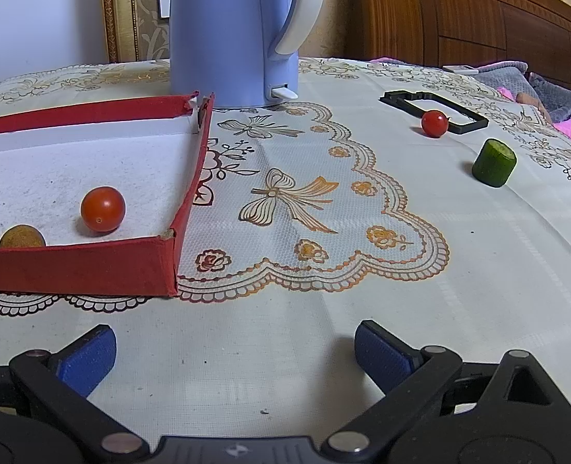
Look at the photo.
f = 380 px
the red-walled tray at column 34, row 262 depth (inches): 5.8
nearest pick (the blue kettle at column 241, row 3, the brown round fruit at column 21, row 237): brown round fruit
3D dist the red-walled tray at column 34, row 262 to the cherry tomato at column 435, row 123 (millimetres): 355
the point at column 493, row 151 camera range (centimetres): 28.1
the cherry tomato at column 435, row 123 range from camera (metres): 0.355
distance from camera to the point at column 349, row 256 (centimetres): 20.7
